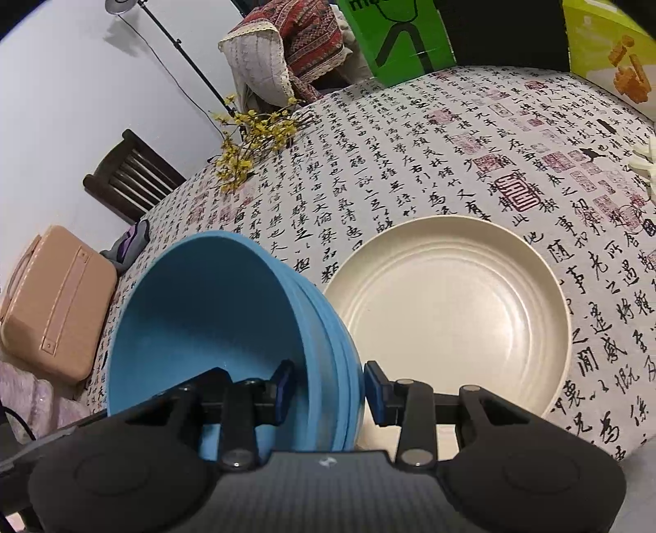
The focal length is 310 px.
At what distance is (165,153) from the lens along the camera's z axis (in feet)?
4.073

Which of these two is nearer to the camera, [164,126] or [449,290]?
[449,290]

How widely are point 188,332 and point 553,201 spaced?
356mm

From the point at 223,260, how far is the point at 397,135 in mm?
390

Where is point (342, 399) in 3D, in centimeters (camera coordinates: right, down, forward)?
(0.5, 3.7, 10.5)

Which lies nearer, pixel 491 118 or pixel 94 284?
pixel 491 118

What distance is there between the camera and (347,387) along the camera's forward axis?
10.9cm

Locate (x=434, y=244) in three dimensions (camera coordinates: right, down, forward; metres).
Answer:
(0.094, -0.046, 0.258)

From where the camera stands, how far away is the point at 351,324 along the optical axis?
0.261 metres

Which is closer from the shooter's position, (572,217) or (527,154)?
(572,217)

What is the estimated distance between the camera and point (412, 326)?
24.6 cm

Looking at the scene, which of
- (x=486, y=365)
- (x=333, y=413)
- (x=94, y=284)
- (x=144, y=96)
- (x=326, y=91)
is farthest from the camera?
(x=144, y=96)

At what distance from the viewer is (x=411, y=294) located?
0.256m

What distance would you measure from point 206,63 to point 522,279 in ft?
6.248

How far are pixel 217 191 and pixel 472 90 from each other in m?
0.548

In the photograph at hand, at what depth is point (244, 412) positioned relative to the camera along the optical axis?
78 millimetres

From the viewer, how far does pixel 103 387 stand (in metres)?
0.456

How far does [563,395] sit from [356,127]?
1.660ft

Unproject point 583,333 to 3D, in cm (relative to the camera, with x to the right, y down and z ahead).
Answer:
(20.9, 3.1, 18.4)

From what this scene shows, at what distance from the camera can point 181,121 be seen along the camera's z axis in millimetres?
1451

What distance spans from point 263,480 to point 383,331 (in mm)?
211

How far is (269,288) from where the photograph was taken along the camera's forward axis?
0.506ft

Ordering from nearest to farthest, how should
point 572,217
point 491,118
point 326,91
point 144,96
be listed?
1. point 572,217
2. point 491,118
3. point 326,91
4. point 144,96
